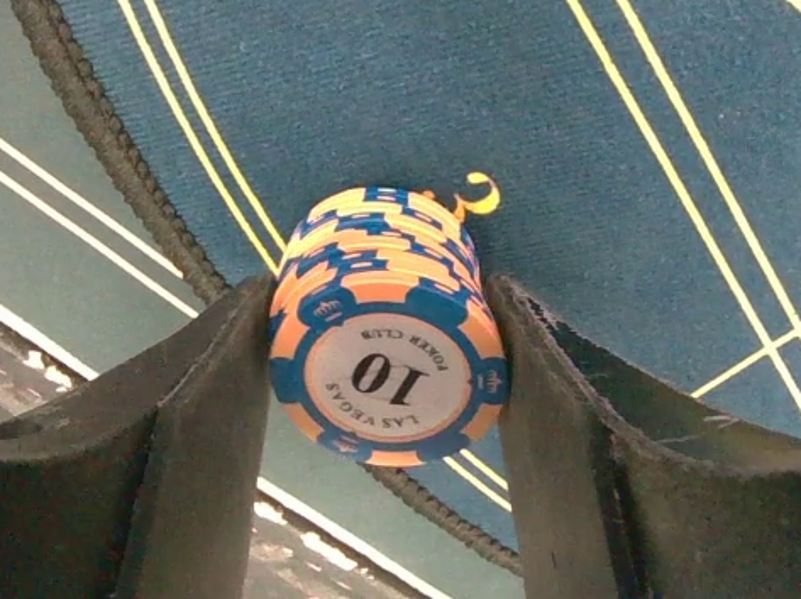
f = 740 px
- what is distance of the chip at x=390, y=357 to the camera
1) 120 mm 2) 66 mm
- 1
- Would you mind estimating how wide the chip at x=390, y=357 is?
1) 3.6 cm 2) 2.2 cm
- 1
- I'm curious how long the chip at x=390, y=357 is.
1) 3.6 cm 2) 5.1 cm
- 2
